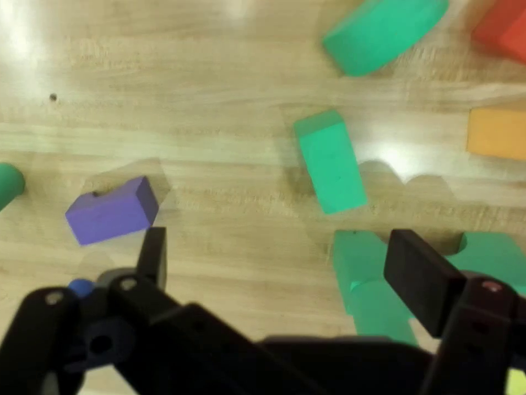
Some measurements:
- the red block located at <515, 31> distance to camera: 26.1 cm
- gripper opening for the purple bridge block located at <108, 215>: 4.0 cm
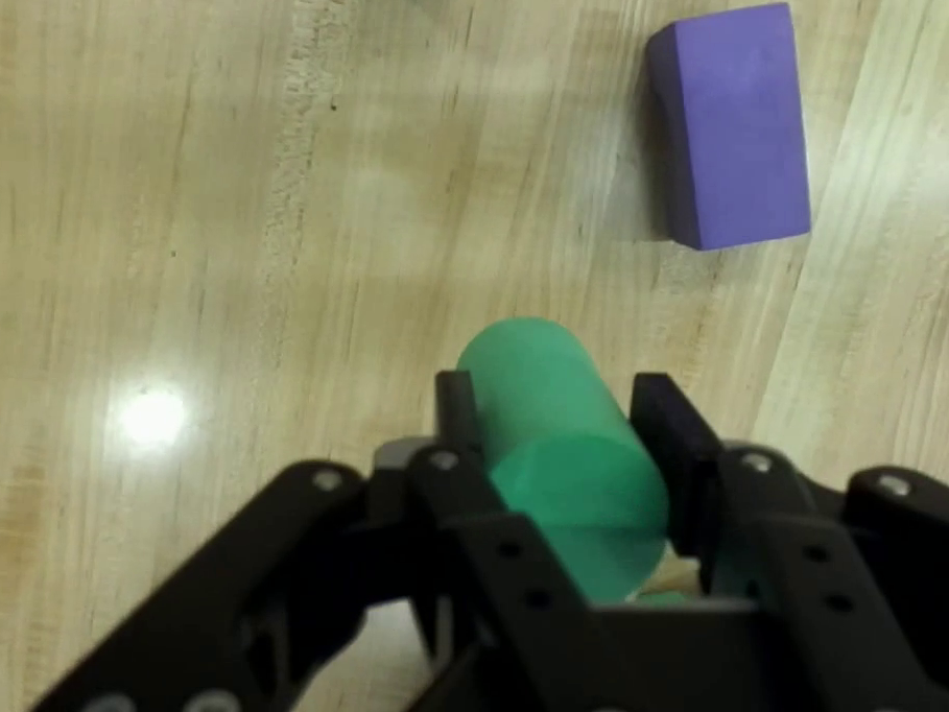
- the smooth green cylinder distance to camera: 13.8 cm
